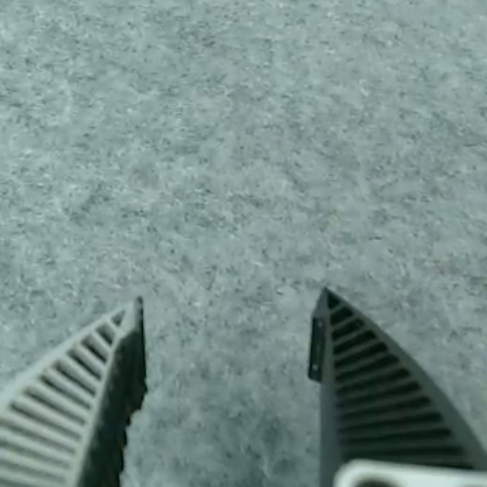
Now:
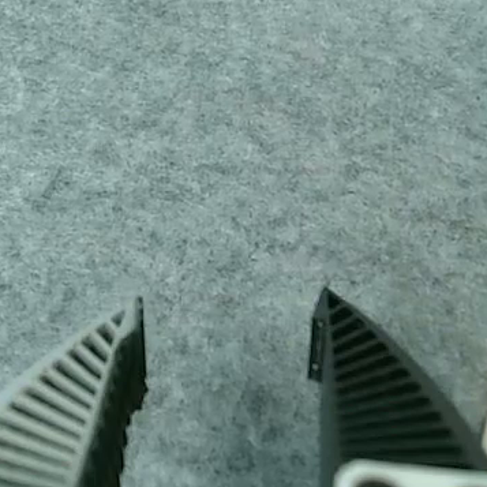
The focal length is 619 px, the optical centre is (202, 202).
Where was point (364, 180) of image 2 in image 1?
[391, 228]
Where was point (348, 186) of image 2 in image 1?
[375, 231]
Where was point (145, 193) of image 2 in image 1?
[180, 216]
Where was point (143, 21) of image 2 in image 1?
[192, 49]
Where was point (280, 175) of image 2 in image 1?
[311, 214]
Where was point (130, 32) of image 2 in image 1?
[178, 58]
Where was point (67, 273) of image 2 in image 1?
[99, 286]
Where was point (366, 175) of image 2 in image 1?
[393, 223]
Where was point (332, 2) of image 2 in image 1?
[374, 51]
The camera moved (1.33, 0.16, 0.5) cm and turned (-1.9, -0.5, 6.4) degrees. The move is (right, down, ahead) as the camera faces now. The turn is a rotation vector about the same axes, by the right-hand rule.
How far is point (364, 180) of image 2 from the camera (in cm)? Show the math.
Same point in image 1: (391, 228)
Lens distortion: small
With the camera's turn undone = (391, 228) rotated by (1.9, 0.5, -6.4) degrees = (397, 186)
Parallax in x = 397 - 364 = 33 px
Pixels from centre = 397 - 202 = 195 px
Depth = (focal length * move right - pixels from centre * move ahead) / parallax = (619 * 1.33 - 195 * 0.5) / 33 = (823.27 - 97.5) / 33 = 725.77 / 33 = 22.0 cm
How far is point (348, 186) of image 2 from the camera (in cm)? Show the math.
Same point in image 1: (375, 231)
Lens distortion: small
With the camera's turn undone = (375, 231) rotated by (1.9, 0.5, -6.4) degrees = (382, 191)
Parallax in x = 382 - 348 = 34 px
Pixels from centre = 382 - 202 = 180 px
Depth = (focal length * move right - pixels from centre * move ahead) / parallax = (619 * 1.33 - 180 * 0.5) / 34 = (823.27 - 90) / 34 = 733.27 / 34 = 21.6 cm
